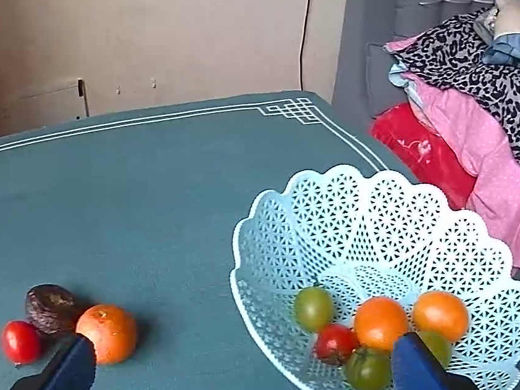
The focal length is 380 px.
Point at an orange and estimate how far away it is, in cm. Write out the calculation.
Location: (109, 327)
Endpoints: (92, 306), (127, 358)
Size in pixels = √((127 − 92)² + (358 − 306)²) = 63 px
True size ≈ 3.9 cm
Distance = focal length × true size / size in pixels = 380 × 3.9 / 63 = 23.5 cm
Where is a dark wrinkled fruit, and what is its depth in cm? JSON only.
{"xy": [54, 311], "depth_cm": 22.7}
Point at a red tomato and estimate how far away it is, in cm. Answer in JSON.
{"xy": [20, 339], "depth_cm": 20.9}
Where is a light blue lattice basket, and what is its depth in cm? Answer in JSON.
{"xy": [356, 236], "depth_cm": 31.2}
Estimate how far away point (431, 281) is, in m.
0.29
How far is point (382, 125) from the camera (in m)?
1.48
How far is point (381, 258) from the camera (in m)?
0.31
